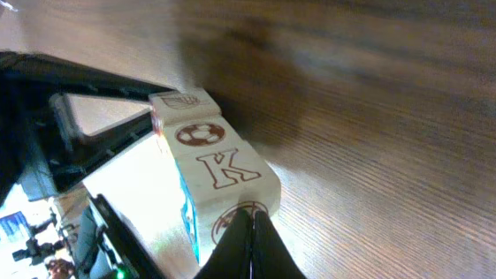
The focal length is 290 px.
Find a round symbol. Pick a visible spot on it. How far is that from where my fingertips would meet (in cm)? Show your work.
Where the fingertips would meet: pixel (248, 224), depth ≈ 9.5 cm
Round symbol: pixel (200, 134), depth ≈ 12.4 cm
Ahead = object depth - fingertip depth = 12.4 - 9.5 = 2.9 cm
Right of the fingertips ≈ -2.1 cm
Down from the fingertips ≈ -2.8 cm
Total distance = sqrt(ahead^2 + right^2 + down^2) = sqrt(2.9^2 + (-2.1)^2 + (-2.8)^2) = 4.5 cm
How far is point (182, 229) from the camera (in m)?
0.264
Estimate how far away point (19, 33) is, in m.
0.640
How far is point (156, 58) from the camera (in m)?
0.208
